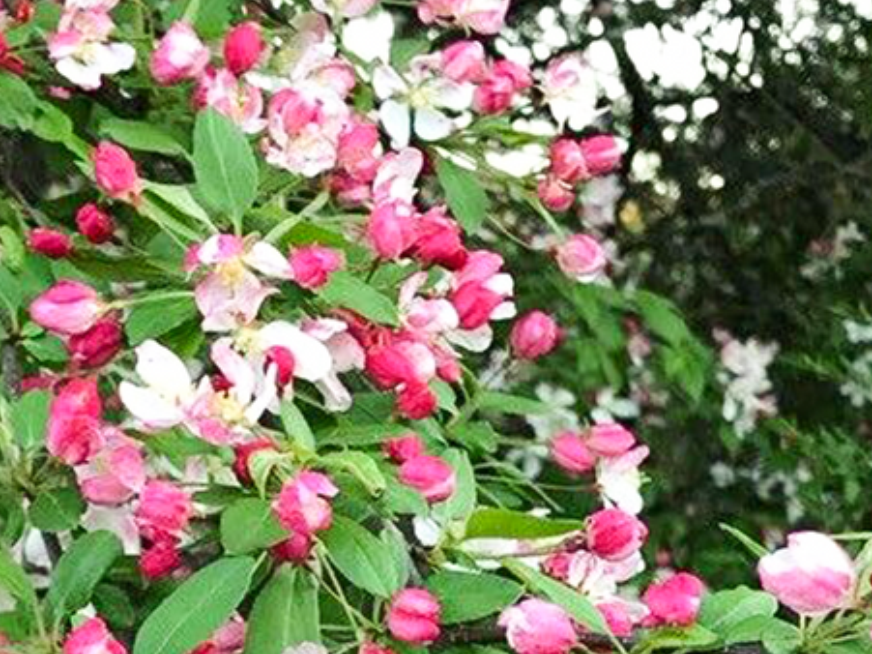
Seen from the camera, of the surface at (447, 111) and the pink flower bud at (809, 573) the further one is the surface at (447, 111).
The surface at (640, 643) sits 65 centimeters from the camera.
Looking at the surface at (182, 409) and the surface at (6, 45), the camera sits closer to the surface at (182, 409).
